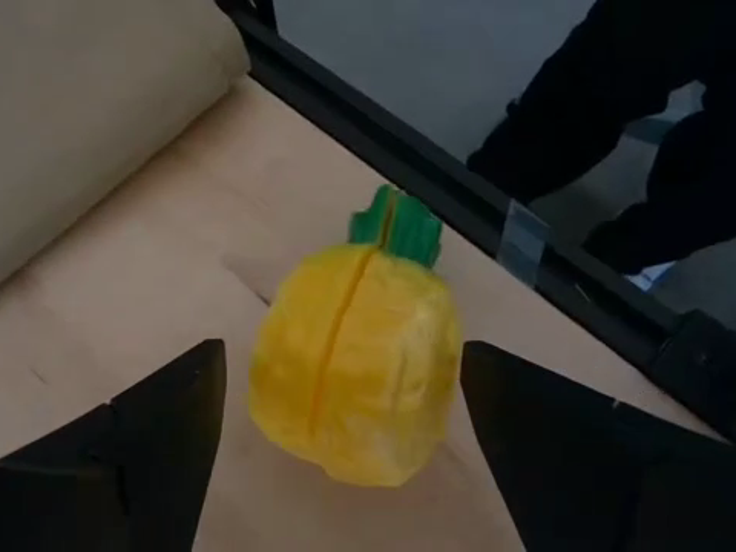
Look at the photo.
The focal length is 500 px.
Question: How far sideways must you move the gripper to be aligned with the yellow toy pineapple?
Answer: Right 0.1 cm

